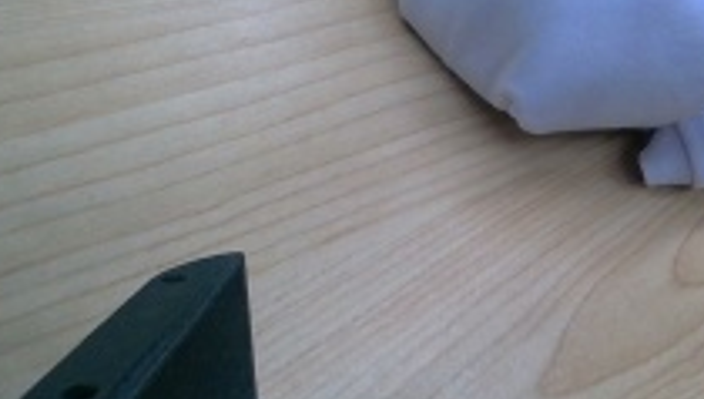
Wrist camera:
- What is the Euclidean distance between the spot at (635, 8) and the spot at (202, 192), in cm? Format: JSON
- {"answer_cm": 10.6}
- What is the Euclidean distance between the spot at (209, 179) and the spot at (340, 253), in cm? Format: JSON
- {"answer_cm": 3.5}
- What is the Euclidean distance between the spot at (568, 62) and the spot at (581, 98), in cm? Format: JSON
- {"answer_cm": 1.0}
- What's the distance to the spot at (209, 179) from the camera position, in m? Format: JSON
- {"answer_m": 0.172}
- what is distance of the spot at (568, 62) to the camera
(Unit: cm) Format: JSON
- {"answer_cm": 16.8}
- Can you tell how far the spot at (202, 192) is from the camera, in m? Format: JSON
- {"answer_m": 0.170}
